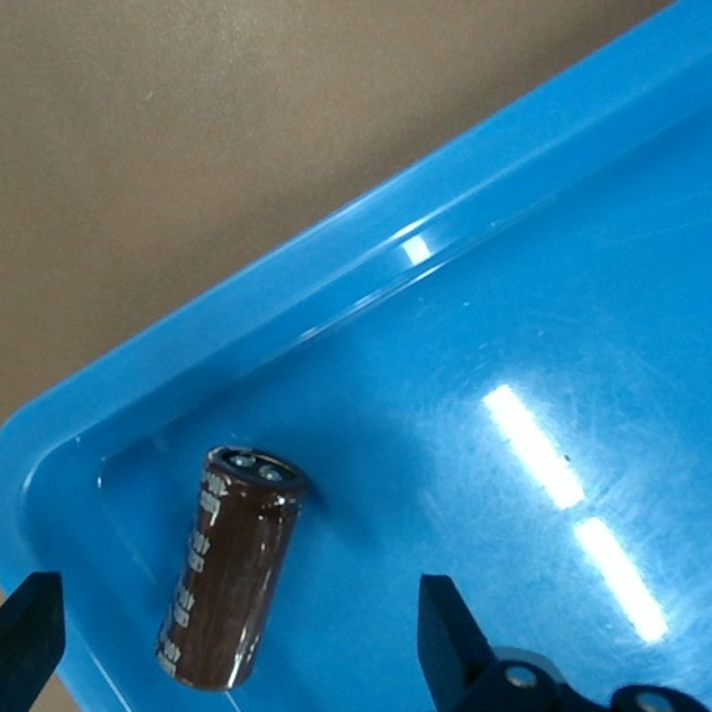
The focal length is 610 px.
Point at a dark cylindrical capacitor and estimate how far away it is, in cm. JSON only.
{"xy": [251, 491], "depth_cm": 15.1}
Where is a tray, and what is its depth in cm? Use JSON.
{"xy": [508, 359], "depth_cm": 16.9}
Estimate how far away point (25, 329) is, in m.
0.183
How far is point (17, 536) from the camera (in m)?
0.159
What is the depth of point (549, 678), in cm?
10.3
